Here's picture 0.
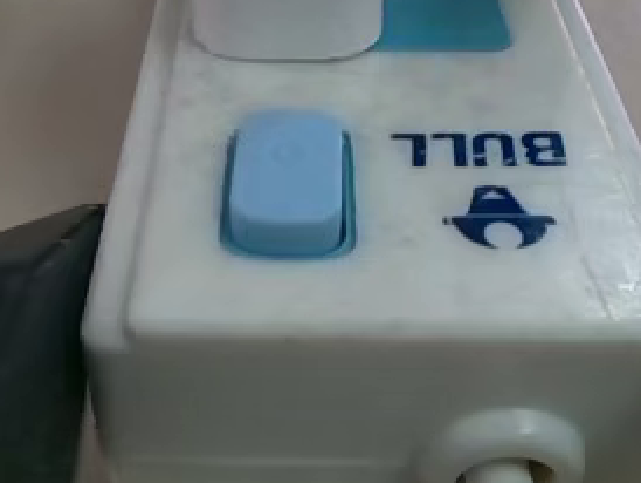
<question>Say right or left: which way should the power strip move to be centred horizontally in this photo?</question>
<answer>Left</answer>
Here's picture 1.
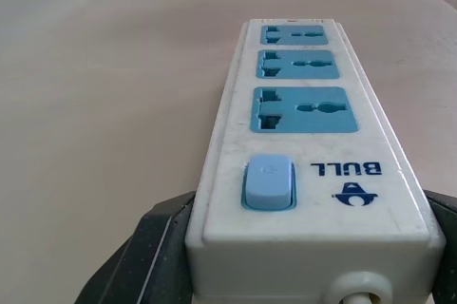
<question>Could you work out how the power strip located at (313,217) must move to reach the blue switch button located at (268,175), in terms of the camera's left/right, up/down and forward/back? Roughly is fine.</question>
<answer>Left 1 centimetre, up 1 centimetre, forward 1 centimetre</answer>
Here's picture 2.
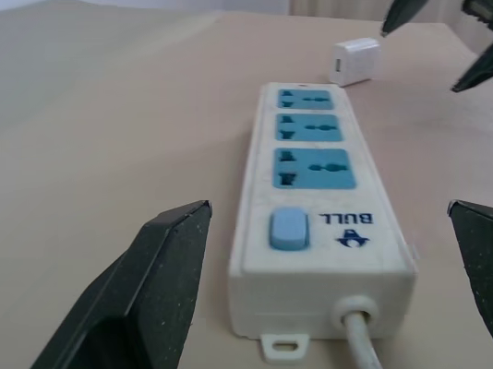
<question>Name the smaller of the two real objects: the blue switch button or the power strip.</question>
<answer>The blue switch button</answer>
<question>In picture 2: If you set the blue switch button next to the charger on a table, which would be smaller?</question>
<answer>The blue switch button</answer>
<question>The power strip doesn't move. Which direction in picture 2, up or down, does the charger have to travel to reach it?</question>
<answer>Down</answer>
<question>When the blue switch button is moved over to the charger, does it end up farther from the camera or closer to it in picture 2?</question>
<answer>Farther</answer>
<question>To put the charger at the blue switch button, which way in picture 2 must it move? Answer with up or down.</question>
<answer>Down</answer>
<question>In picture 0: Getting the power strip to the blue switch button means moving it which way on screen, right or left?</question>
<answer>Left</answer>
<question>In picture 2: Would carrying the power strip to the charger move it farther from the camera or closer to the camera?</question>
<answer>Farther</answer>
